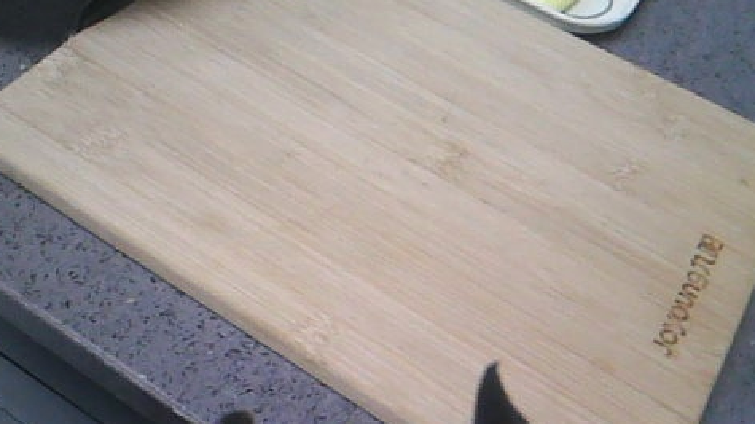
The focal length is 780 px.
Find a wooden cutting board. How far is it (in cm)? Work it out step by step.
Location: (413, 184)
Edge pixels: (82, 33), (723, 355)
Apparent size = sqrt((723 - 82)^2 + (355 - 33)^2) = 717 px
Actual size: about 32.6 cm
Depth = focal length * actual size / apparent size = 780 * 32.6 / 717 = 35.5 cm
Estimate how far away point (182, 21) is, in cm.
39.7
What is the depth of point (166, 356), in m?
0.32
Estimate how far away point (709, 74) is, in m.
0.45
